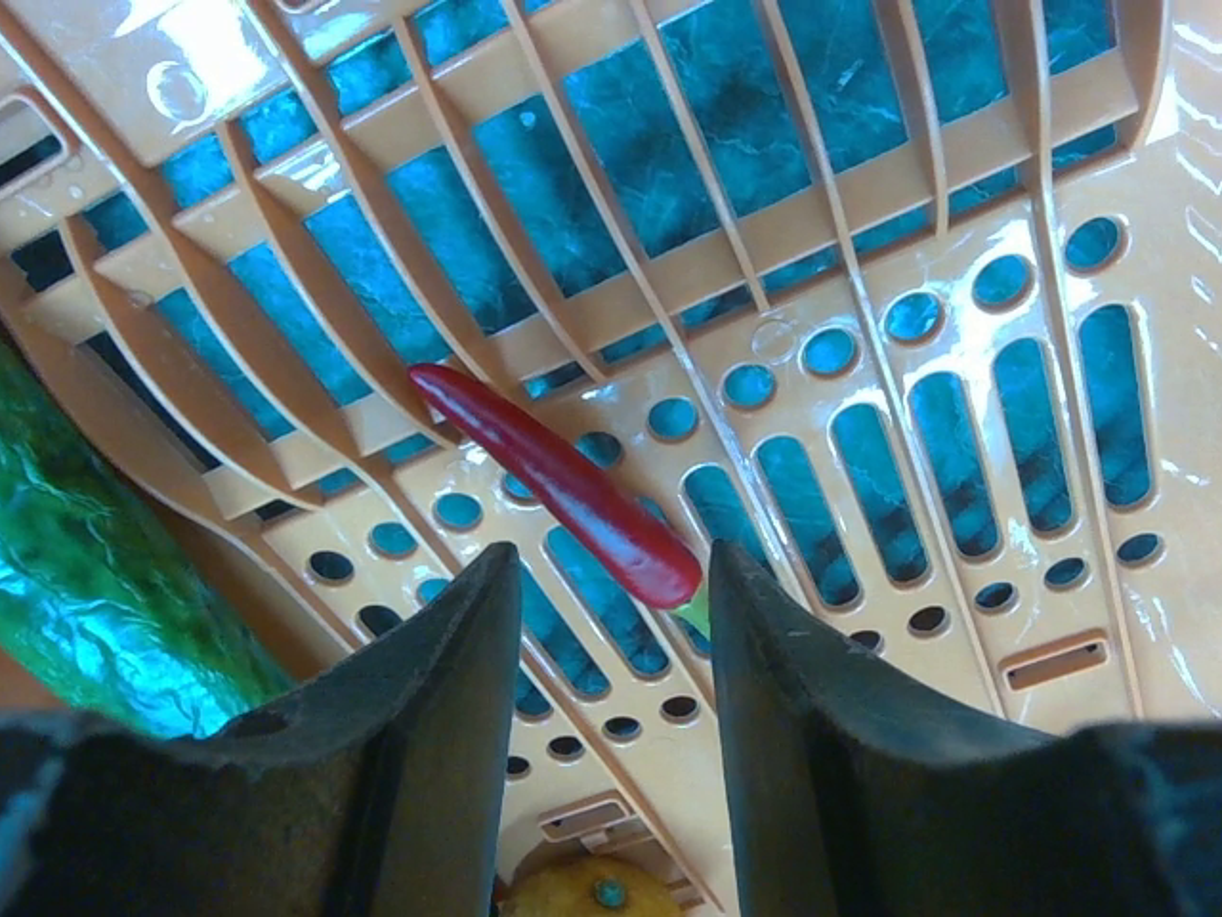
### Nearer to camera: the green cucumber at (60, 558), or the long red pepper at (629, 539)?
green cucumber

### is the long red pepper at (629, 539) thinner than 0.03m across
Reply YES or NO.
YES

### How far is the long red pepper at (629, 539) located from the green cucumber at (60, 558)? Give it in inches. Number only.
3.7

